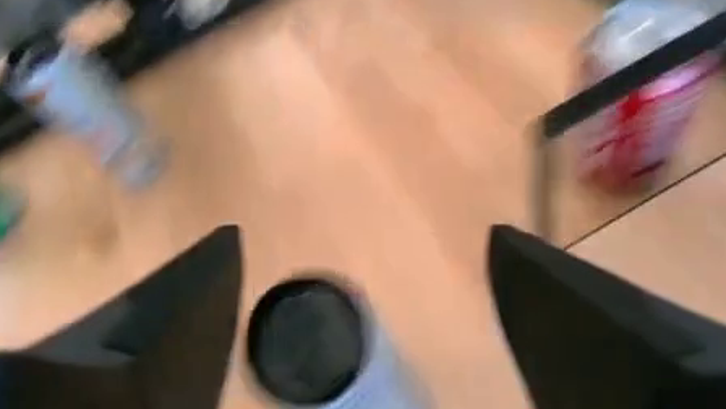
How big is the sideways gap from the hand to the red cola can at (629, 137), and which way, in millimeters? Taken left-right from the claw, the red cola can at (629, 137) is located 174 millimeters right.
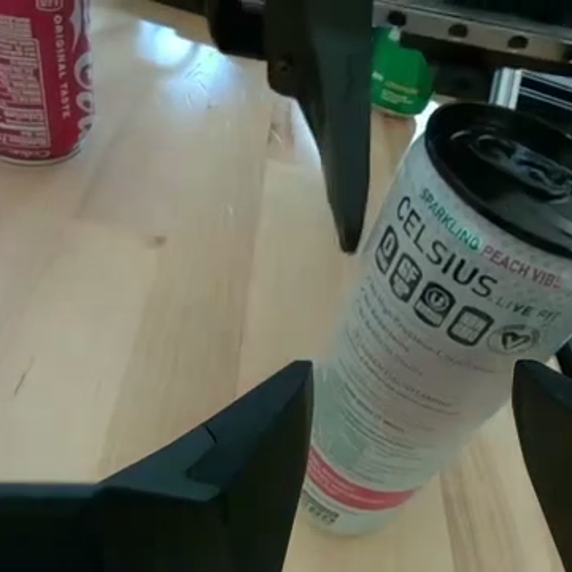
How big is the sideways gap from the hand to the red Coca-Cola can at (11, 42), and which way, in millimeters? Taken left-right from the claw, the red Coca-Cola can at (11, 42) is located 169 millimeters left.
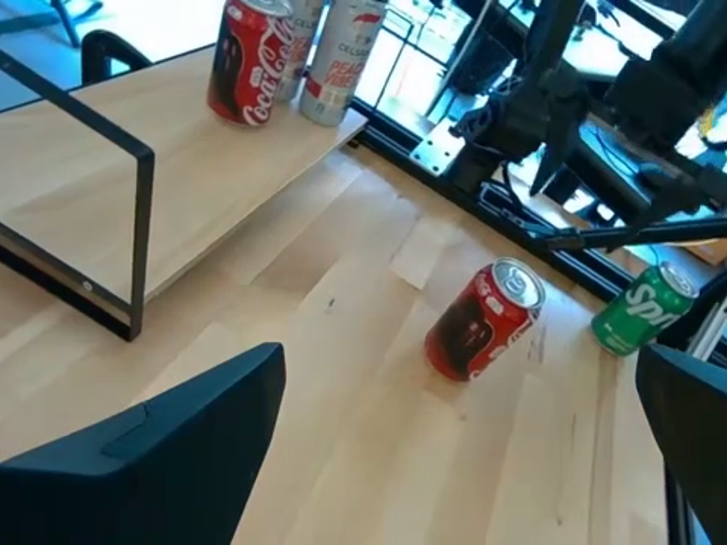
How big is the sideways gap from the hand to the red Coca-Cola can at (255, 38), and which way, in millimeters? Taken left-right from the claw, the red Coca-Cola can at (255, 38) is located 157 millimeters left.
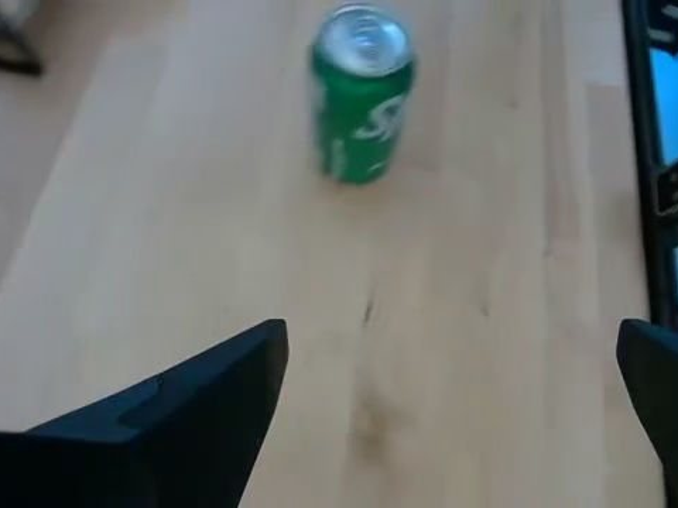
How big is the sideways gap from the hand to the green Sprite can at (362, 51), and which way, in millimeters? Taken left-right from the claw, the green Sprite can at (362, 51) is located 36 millimeters left.
